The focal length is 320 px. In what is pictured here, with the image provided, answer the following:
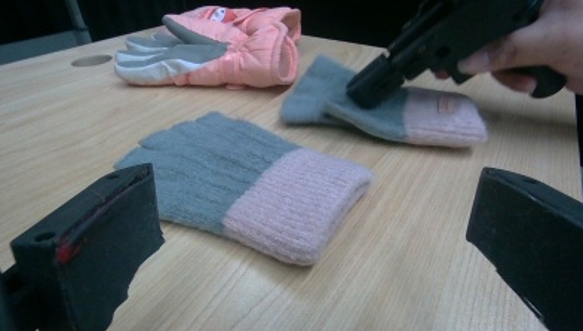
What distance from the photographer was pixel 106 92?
33.0 centimetres

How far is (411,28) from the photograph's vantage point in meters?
0.248

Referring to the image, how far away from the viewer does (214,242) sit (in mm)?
169

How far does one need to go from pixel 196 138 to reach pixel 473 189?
189 mm

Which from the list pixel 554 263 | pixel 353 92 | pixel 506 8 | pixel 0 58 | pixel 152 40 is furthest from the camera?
pixel 0 58

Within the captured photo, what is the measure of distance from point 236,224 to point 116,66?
0.867ft

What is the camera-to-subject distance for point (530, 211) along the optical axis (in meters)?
0.073

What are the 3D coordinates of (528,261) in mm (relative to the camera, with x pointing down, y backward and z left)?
(22, -74, -54)

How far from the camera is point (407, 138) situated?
24.1cm

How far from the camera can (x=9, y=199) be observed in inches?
7.67

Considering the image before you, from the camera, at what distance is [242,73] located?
311mm

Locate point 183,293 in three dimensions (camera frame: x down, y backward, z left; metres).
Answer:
(0.058, -0.144, 0.049)

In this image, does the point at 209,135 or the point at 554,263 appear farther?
the point at 209,135

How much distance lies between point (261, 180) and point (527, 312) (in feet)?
0.449

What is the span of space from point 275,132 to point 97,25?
1.506 metres

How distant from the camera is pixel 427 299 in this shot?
14.3 centimetres

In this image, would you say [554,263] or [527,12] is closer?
[554,263]

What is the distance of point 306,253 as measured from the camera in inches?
5.76

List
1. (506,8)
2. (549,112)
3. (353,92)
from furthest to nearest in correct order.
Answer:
(549,112) > (353,92) > (506,8)

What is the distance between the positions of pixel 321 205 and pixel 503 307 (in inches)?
3.54

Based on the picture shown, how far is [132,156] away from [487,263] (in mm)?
222

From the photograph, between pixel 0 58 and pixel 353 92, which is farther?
pixel 0 58

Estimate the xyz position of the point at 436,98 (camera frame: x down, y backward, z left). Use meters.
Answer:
(-0.054, -0.264, -0.118)
